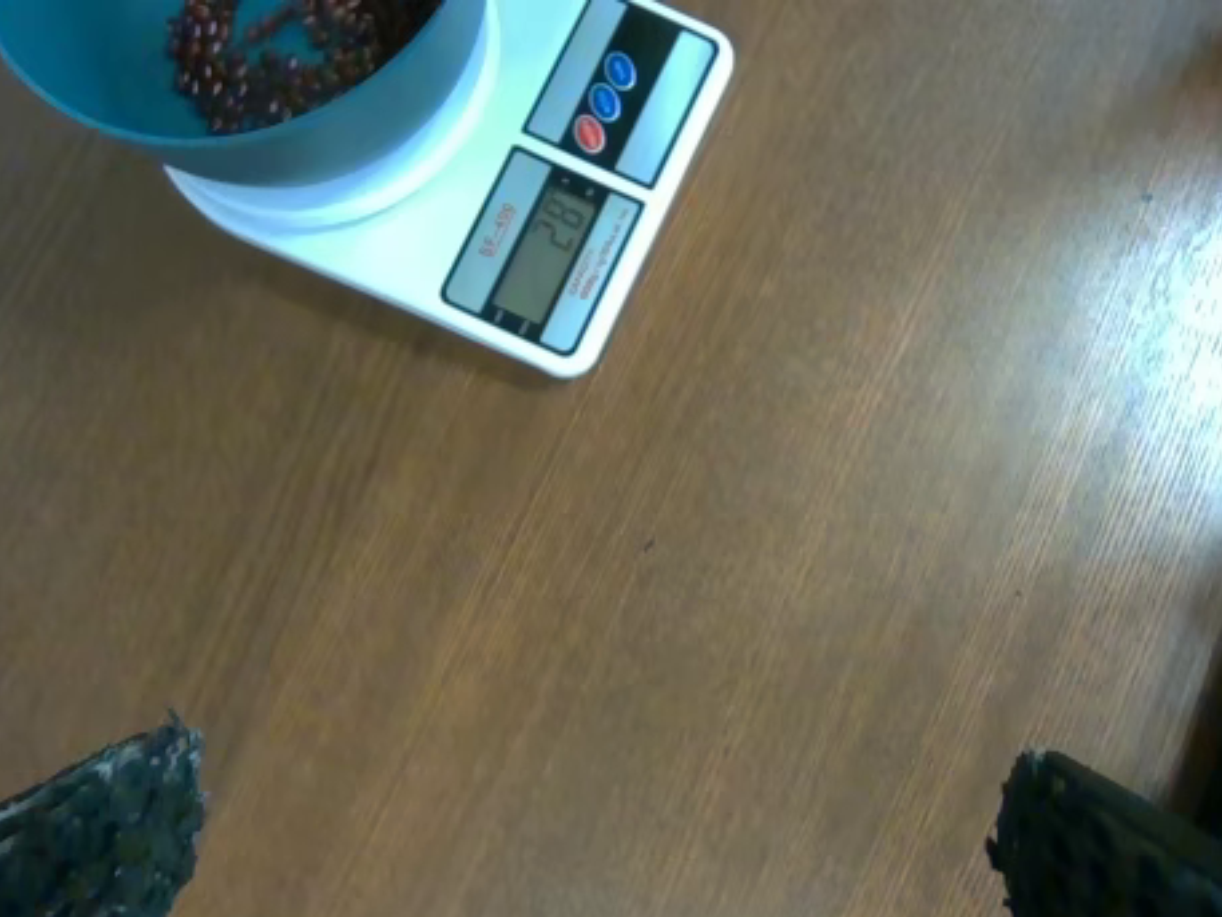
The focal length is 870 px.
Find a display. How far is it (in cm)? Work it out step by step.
Pixel: (544, 257)
Opposite edges: (517, 313), (575, 196)
Span in the image = sqrt((575 - 517)^2 + (313 - 196)^2) = 131 px
True span: about 5.1 cm
Distance from the camera = focal length * true span / span in the image = 870 * 5.1 / 131 = 33.9 cm
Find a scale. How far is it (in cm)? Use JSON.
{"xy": [490, 228], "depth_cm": 33.0}
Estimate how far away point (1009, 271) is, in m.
0.335
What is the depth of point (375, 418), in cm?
34.3
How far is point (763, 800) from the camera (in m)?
0.310
